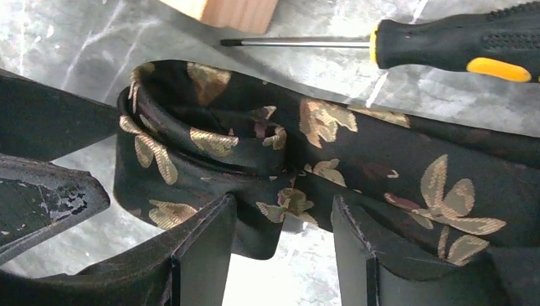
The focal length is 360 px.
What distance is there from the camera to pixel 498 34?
10.8 cm

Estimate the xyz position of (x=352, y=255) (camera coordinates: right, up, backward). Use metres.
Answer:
(0.021, -0.027, -0.093)

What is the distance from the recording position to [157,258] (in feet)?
0.269

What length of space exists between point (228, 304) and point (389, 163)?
5.12 inches

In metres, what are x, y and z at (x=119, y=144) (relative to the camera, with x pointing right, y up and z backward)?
(-0.061, 0.003, -0.153)

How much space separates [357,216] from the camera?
0.365ft

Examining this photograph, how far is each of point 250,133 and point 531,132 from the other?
109mm

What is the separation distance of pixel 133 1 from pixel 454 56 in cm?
16.3

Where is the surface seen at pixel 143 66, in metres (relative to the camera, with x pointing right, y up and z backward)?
(-0.054, 0.037, -0.160)

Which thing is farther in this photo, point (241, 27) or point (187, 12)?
point (241, 27)

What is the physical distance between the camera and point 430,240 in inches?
5.57

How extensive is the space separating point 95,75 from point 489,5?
0.672ft

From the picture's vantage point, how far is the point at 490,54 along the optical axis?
111 millimetres

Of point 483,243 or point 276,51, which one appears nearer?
point 483,243

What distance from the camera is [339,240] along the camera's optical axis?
0.120 metres

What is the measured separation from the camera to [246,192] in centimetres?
14.0

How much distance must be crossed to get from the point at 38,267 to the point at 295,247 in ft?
0.729

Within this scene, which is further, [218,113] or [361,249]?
[218,113]

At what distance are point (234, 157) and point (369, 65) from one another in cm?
6.8

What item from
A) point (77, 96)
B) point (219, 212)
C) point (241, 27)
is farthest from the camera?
point (77, 96)

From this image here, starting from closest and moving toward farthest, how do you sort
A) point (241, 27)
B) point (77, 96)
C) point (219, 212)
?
point (219, 212)
point (241, 27)
point (77, 96)

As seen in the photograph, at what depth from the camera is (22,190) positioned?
11.9cm

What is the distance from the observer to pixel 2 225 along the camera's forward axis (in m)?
0.120
